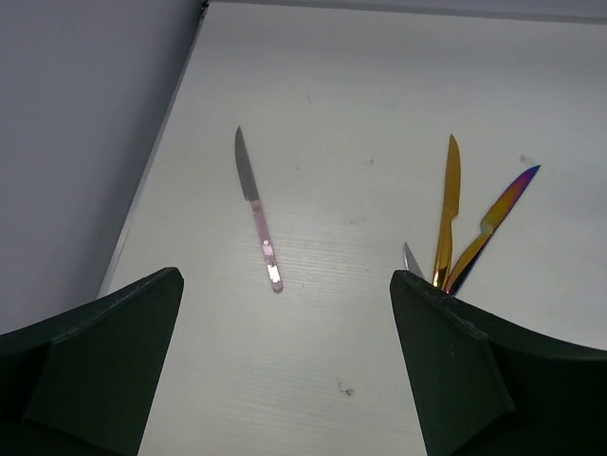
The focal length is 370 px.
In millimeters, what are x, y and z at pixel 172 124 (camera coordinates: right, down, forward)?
(-178, -152, 513)

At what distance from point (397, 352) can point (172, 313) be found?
297mm

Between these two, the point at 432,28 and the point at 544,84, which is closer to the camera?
the point at 544,84

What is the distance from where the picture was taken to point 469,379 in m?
0.081

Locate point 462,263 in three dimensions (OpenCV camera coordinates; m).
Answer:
(0.181, 0.033, 0.410)

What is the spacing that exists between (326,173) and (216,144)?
0.154 m

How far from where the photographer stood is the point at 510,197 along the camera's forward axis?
438 mm

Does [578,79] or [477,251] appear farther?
[578,79]

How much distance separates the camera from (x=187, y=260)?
0.434m

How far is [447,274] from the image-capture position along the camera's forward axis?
40.7cm

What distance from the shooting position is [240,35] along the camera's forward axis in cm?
57.4

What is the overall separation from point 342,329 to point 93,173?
0.343m

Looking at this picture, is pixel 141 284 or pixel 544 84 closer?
pixel 141 284

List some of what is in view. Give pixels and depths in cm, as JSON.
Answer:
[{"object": "pink-handled knife", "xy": [256, 217], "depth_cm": 44.8}]

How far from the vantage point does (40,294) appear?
0.382 meters

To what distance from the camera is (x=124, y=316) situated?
0.103 m

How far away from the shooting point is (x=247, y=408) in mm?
368

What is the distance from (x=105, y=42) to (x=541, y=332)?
582 millimetres
